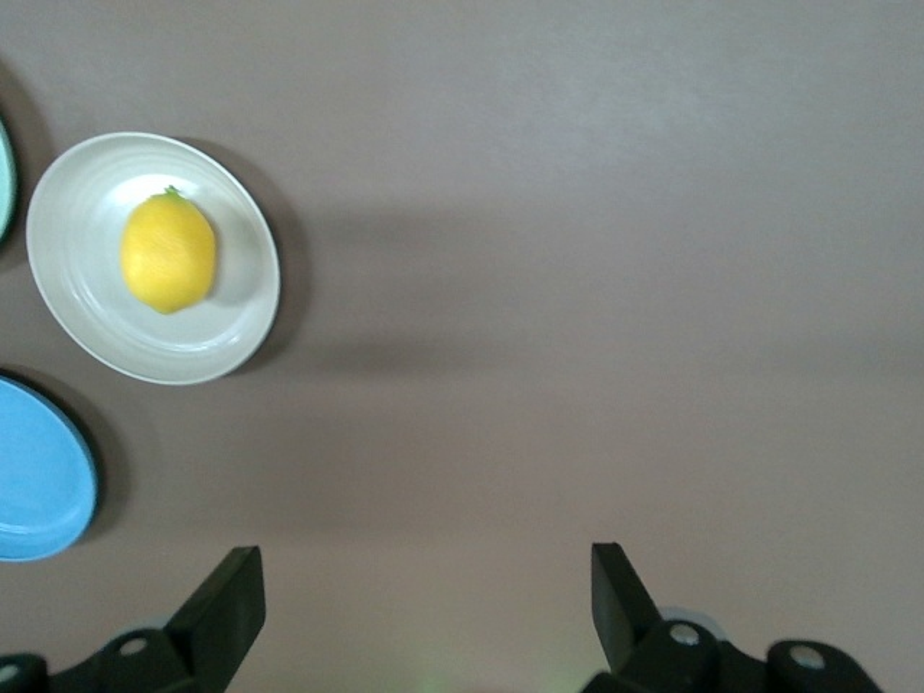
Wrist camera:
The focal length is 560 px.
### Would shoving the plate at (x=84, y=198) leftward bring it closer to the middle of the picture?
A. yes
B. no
B

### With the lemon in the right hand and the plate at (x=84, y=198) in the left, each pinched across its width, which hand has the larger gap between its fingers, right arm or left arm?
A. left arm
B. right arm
A

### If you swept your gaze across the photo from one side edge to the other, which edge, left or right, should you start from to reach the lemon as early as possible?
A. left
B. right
A

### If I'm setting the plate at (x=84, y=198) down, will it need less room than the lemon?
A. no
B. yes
A

